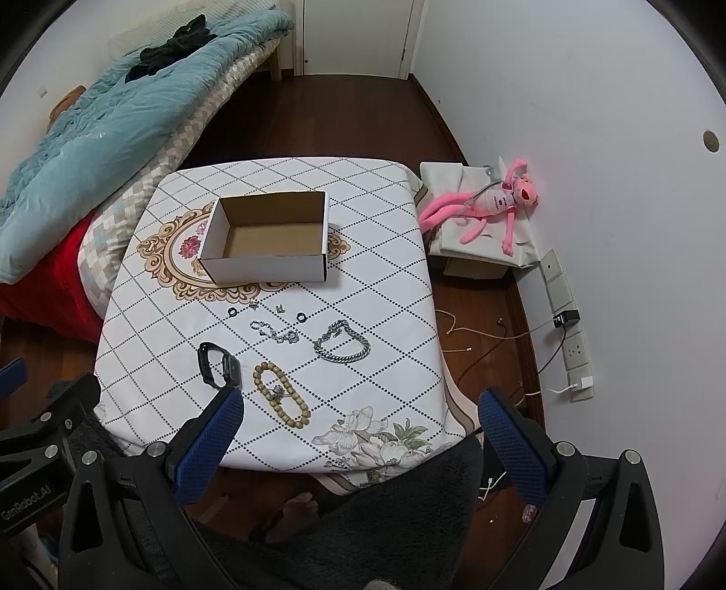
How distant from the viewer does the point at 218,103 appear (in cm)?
71.1

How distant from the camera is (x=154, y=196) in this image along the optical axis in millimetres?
456

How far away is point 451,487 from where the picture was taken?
0.986ft

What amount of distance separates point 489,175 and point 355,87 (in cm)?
140.3

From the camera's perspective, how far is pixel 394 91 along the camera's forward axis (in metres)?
1.579

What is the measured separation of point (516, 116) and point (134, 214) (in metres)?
1.174

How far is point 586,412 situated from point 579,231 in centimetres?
48.0

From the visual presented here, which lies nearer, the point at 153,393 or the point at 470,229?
the point at 153,393

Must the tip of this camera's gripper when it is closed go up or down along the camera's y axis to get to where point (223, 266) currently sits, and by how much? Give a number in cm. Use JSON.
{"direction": "up", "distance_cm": 9.4}

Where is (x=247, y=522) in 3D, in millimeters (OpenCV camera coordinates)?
(-316, 596, 563)

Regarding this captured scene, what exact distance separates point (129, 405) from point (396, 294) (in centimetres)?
44.8

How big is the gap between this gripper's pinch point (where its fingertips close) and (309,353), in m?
0.245

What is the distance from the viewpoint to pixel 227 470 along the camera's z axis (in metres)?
0.626

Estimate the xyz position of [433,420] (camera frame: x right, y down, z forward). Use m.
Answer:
(0.094, 0.146, 0.338)

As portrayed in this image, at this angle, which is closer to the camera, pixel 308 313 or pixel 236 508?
pixel 308 313

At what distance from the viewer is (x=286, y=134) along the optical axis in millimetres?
1237

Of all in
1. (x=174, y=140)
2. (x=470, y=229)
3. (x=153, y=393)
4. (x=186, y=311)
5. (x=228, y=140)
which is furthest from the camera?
(x=228, y=140)

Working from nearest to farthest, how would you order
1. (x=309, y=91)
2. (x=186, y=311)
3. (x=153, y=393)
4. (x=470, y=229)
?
(x=153, y=393) → (x=186, y=311) → (x=470, y=229) → (x=309, y=91)

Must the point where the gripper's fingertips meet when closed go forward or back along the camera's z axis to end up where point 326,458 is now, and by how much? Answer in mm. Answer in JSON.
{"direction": "forward", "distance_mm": 178}

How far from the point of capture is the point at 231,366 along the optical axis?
32.0 centimetres

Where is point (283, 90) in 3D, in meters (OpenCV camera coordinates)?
(-0.550, -1.541, 1.483)

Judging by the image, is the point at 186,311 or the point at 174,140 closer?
the point at 186,311

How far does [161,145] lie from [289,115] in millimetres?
1095

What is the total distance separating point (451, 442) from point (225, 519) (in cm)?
69.3

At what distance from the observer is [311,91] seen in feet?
4.874

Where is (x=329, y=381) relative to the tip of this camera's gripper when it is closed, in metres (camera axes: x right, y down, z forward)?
(-0.042, 0.057, 0.221)

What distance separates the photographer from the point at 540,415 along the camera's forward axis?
70.5 cm
